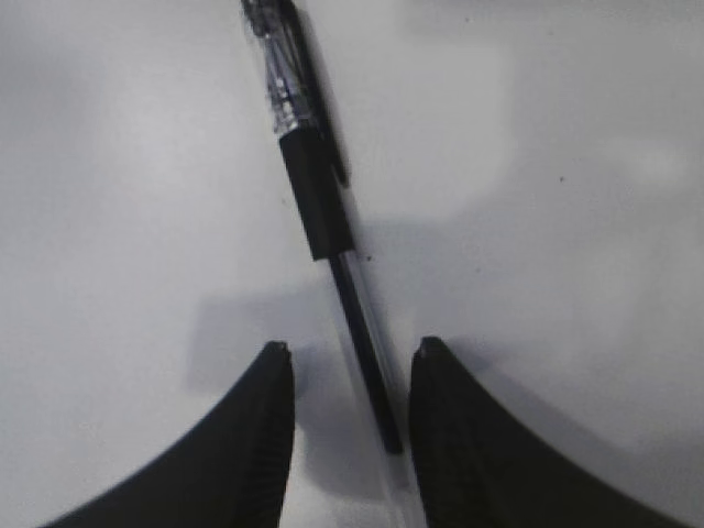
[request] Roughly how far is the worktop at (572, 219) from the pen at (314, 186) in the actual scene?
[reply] 59 mm
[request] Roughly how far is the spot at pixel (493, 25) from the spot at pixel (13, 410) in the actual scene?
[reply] 150 mm
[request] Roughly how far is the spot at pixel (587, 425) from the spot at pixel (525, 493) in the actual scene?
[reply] 62 mm
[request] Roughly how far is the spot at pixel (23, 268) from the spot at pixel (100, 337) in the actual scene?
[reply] 27 mm
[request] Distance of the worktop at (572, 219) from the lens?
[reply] 122 mm
